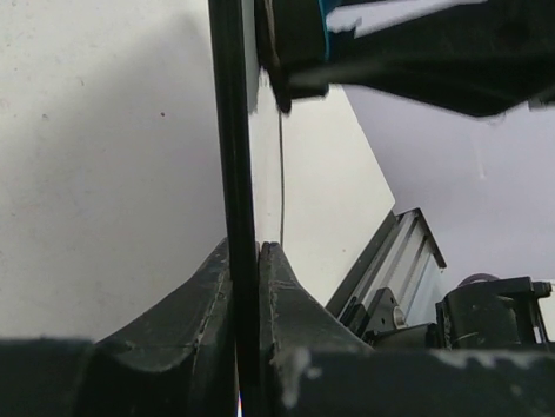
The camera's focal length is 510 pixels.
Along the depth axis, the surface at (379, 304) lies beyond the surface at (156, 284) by 8.4 in.
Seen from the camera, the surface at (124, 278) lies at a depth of 10.6 in.
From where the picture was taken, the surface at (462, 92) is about 7.0 in away.
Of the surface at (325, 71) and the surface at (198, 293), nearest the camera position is the surface at (198, 293).
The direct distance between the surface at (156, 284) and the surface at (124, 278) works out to 0.9 in.
